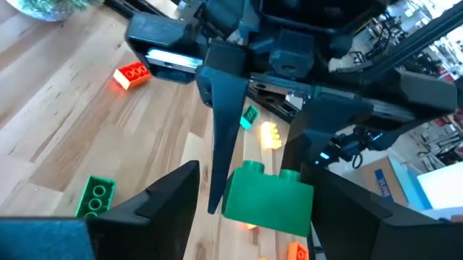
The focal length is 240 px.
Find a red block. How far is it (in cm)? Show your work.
Position in the image: (132, 75)
Edges: (127, 65), (136, 85)
Size in the image = sqrt((136 - 127)^2 + (85 - 65)^2) = 22 px
Physical size: about 3.8 cm
Distance = focal length * physical size / size in the image = 240 * 3.8 / 22 = 41.5 cm
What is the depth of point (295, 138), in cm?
15.6
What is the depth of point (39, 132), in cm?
29.6
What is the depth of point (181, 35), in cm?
13.7
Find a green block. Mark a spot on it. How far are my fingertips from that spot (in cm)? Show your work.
Where the fingertips would meet: pixel (254, 173), depth: about 11.0 cm
Green block: pixel (268, 199), depth: about 9.5 cm
Forward = object depth - fingertip depth = 9.5 - 11.0 = -1.5 cm
Right of the fingertips: about 0.4 cm
Down from the fingertips: about 0.8 cm
Distance = sqrt(forward^2 + right^2 + down^2) = sqrt((-1.5)^2 + 0.4^2 + 0.8^2) = 1.7 cm
